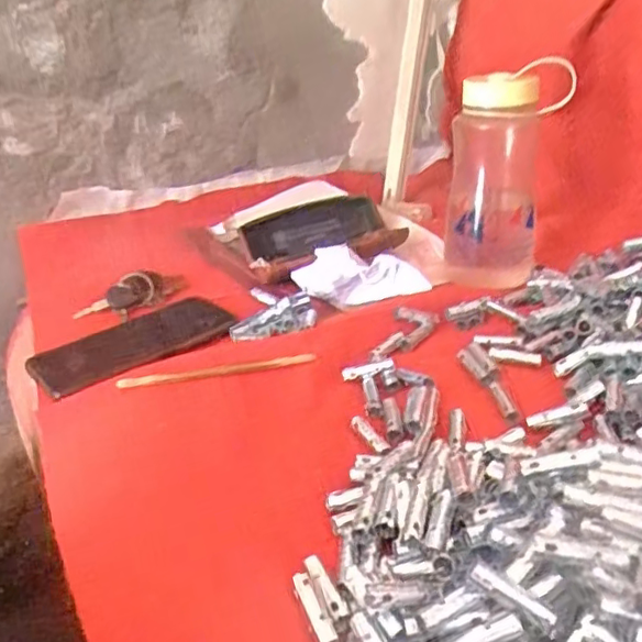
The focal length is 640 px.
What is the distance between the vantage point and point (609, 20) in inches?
25.35

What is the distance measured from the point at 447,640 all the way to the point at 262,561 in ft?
0.75

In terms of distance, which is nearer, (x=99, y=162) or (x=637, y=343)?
(x=637, y=343)

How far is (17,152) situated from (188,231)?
0.20 m

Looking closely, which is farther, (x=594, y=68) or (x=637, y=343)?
(x=594, y=68)

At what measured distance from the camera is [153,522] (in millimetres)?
470

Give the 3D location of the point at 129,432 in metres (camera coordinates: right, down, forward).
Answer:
(-0.140, 0.081, 0.466)

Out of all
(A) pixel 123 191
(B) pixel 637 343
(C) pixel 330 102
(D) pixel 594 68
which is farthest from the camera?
(C) pixel 330 102

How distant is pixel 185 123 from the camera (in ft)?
2.43

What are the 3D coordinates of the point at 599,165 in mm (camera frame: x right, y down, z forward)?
(298, -166, 684)

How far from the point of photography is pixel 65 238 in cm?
71.7

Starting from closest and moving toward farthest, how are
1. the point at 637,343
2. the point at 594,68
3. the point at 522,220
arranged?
the point at 637,343 → the point at 522,220 → the point at 594,68

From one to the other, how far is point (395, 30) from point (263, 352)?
57.5 cm

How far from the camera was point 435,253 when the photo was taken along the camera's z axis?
0.72 m

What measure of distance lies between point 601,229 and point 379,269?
0.27 meters

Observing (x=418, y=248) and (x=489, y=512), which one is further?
(x=418, y=248)

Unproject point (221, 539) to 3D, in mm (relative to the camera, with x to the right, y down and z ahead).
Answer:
(-75, 164, 482)

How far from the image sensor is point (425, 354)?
528mm

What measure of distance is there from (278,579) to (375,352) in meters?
0.19

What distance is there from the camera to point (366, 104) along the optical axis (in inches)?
34.64

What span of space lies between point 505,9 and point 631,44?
17.9 centimetres

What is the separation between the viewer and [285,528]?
0.48m

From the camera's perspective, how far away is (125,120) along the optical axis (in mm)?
725
